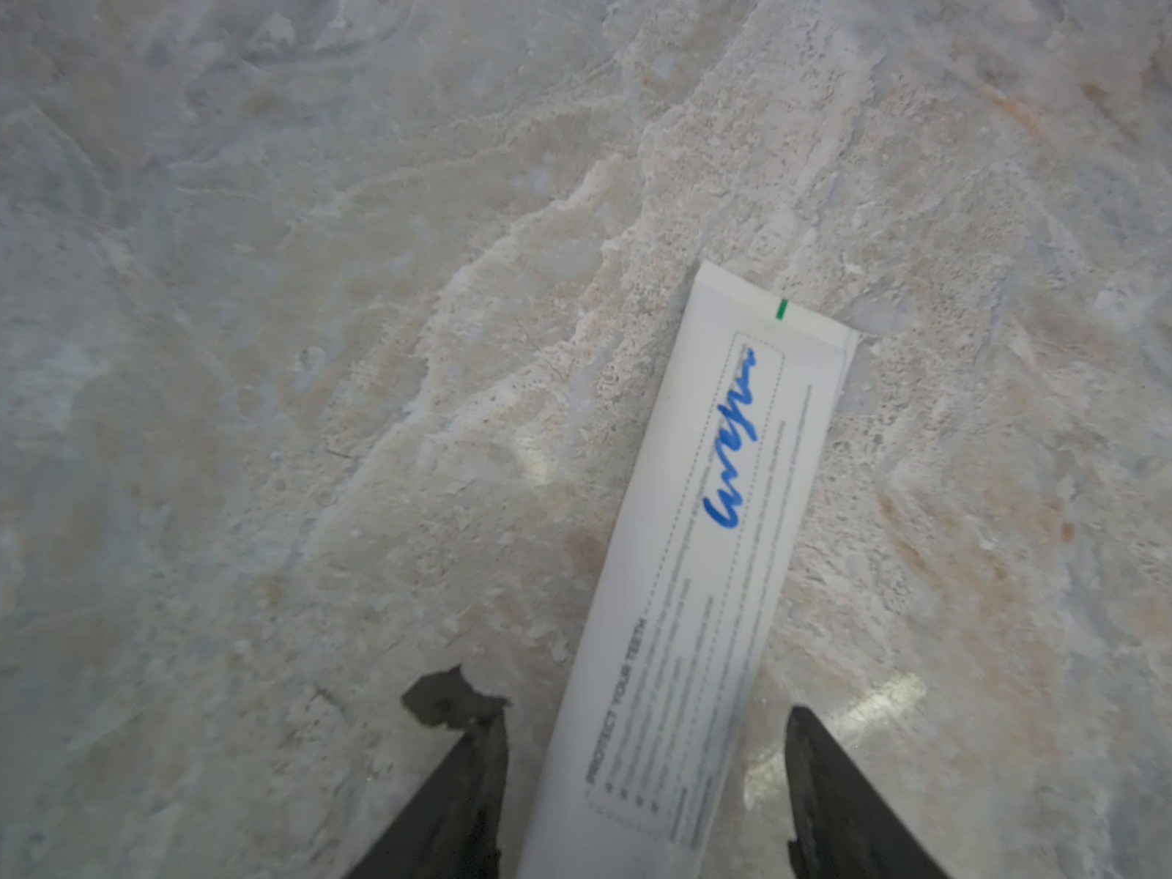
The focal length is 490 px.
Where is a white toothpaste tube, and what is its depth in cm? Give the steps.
Pixel: (716, 533)
Edges: (604, 567), (772, 616)
Span in pixels = sqrt((772 - 604)^2 + (616 - 567)^2) = 175 px
True span: about 4.1 cm
Depth = focal length * true span / span in pixels = 490 * 4.1 / 175 = 11.5 cm
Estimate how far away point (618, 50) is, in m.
0.159
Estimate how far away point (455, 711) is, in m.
0.103
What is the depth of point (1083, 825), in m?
0.115
